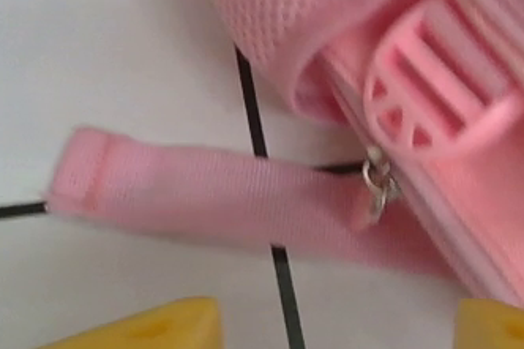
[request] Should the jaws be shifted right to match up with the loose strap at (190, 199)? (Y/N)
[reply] N.
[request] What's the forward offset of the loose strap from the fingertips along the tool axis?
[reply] Roughly 72 mm.
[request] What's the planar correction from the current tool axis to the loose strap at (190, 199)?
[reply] 40 mm left; 28 mm down.
